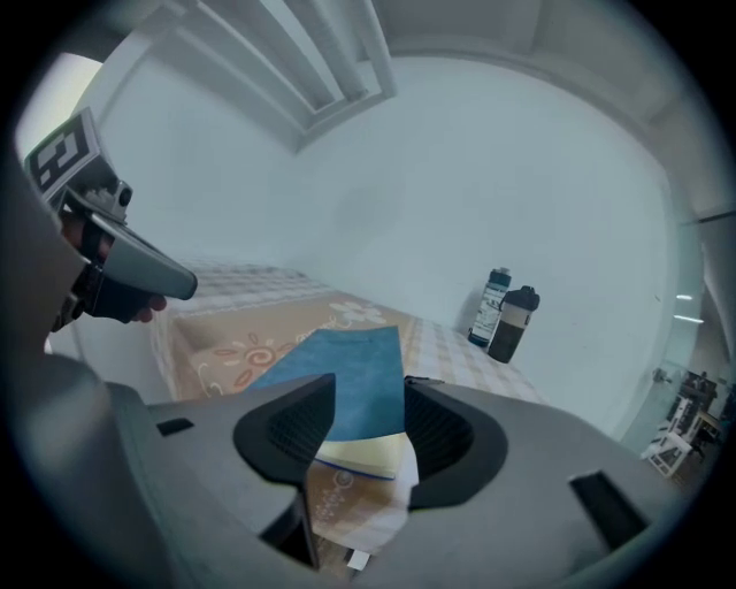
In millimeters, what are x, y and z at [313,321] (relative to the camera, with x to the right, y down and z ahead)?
(-118, 63, 358)

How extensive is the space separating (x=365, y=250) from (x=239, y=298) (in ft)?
1.659

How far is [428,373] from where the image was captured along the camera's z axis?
270 millimetres

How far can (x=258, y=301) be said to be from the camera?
36.6cm

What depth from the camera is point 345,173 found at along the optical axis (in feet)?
2.416

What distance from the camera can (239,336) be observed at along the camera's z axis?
219 mm

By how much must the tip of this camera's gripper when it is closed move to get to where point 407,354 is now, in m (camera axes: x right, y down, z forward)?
(0.083, 0.069, 0.214)

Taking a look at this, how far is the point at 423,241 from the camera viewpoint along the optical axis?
0.640 m

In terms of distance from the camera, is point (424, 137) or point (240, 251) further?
point (240, 251)

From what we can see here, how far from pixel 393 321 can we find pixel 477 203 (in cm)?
55.7

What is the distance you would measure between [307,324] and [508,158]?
3.171 ft

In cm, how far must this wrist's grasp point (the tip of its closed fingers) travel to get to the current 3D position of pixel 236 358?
17.1

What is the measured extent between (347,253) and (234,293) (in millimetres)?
485

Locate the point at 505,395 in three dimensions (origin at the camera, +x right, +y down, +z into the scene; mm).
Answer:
(243, 183, 233)

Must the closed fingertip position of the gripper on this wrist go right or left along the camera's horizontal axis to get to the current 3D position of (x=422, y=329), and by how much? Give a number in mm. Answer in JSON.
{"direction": "right", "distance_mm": 175}

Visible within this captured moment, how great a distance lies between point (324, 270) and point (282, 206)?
49.8cm

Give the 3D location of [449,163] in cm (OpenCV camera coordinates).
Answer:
(33.4, -53.3, 58.3)

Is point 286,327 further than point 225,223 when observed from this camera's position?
No

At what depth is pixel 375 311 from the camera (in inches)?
23.11

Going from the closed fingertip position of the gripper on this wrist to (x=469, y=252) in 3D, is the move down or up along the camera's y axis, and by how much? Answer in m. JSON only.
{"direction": "up", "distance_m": 0.202}

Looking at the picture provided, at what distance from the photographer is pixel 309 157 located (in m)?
0.805

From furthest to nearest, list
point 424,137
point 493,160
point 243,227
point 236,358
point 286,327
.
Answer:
point 243,227
point 424,137
point 493,160
point 286,327
point 236,358

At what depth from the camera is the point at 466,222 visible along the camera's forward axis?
0.582 meters

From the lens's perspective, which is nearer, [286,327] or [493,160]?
[286,327]

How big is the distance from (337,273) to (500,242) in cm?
68.2

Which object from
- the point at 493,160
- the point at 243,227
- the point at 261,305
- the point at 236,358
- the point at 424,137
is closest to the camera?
the point at 236,358

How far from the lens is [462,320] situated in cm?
60.7
